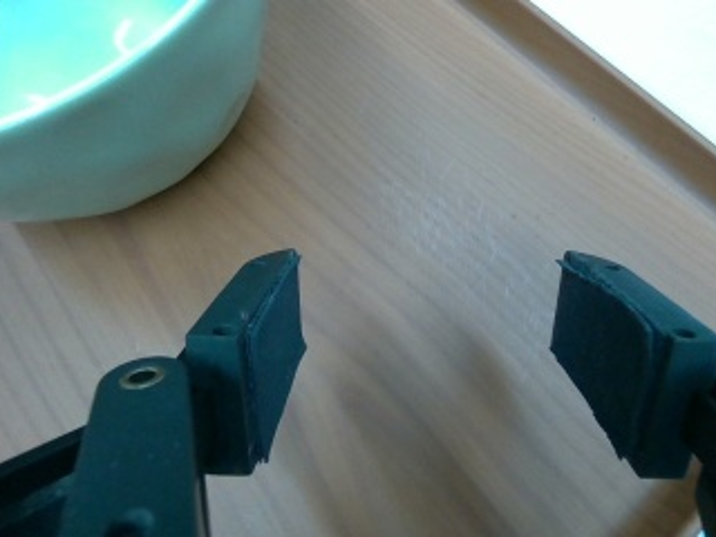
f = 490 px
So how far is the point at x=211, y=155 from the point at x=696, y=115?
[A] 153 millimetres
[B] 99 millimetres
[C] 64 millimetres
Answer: [A]
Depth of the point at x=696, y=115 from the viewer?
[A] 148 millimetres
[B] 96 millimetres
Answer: [A]
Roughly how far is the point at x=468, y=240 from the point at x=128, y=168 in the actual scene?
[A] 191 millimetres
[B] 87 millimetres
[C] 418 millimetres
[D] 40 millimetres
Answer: [B]
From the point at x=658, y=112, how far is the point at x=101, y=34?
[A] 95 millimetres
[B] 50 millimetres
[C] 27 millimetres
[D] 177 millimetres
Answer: [D]
